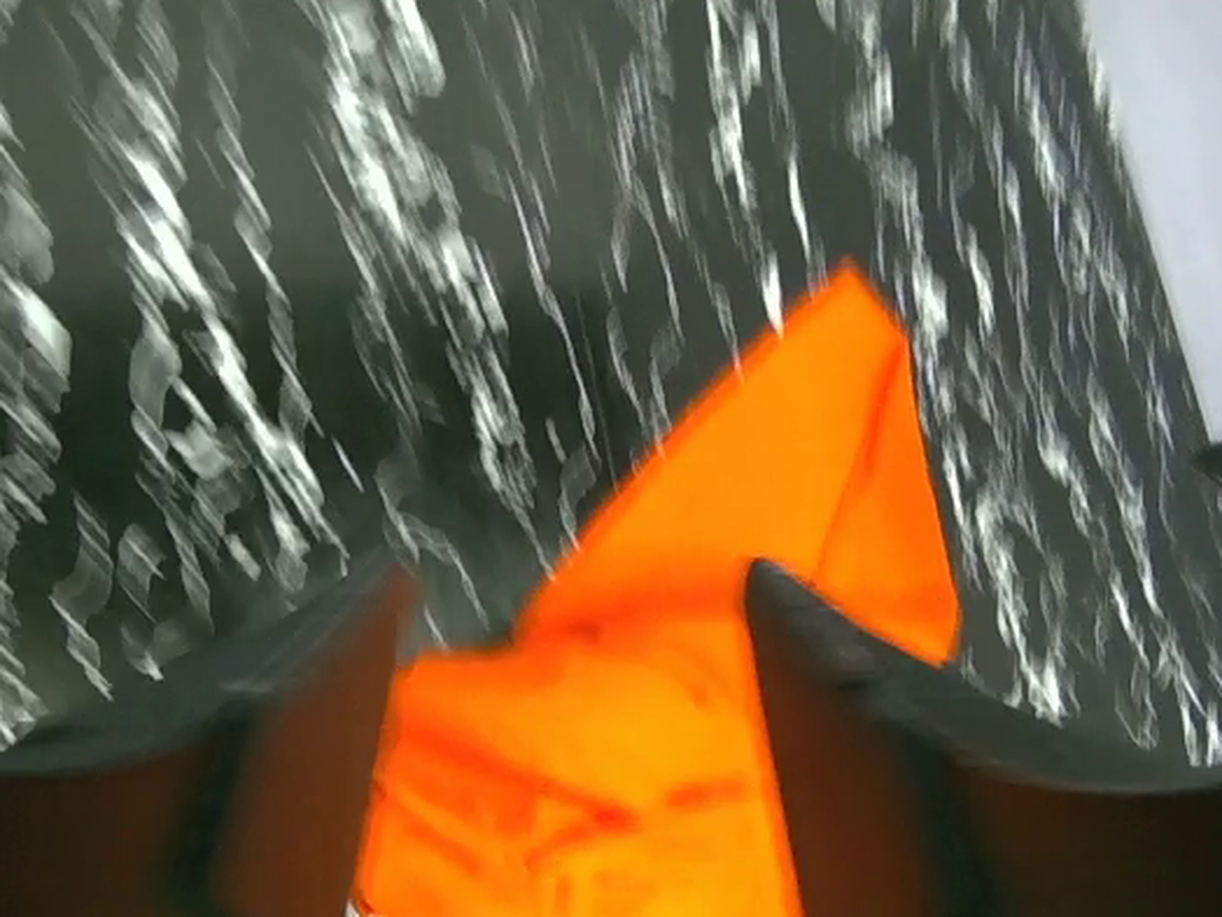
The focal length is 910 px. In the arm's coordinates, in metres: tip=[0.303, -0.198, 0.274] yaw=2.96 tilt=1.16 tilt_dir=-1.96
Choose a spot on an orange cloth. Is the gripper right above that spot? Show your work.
Orange cloth: pixel (574, 841)
Where the gripper would land: (306, 638)
Gap right in the picture ≈ 0.109 m
Gap up in the picture ≈ -0.081 m
Picture right, in the arm's axes = (cos(yaw), sin(yaw)) = (cos(2.96), sin(2.96)) = (-0.984, 0.181)
Picture up, in the arm's axes = (-sin(yaw), cos(yaw)) = (-0.181, -0.984)
Move = gap right × picture right + gap up × picture up = 0.109 × (-0.984, 0.181) + (-0.081) × (-0.181, -0.984) = (-0.093, 0.099) m
Target = tip + move = (0.303, -0.198) + (-0.093, 0.099) = (0.210, -0.099) m
Distance to move = √((-0.093)² + 0.099²) = 0.136 m
Lined up (within 0.02 m)? 0.136 ≥ 0.02, so no
